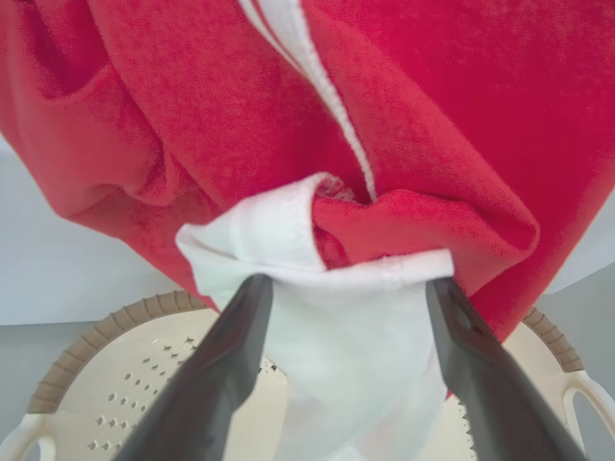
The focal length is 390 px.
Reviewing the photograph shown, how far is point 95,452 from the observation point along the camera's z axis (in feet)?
0.678

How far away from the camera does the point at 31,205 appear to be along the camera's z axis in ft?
0.747

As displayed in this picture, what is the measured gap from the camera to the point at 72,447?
195 mm

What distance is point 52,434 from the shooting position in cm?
18.5

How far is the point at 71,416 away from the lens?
194mm

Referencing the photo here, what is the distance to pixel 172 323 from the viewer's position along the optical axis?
0.237m

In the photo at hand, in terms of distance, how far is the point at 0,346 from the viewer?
12.68 inches

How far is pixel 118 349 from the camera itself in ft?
0.703

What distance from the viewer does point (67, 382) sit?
19.2 cm
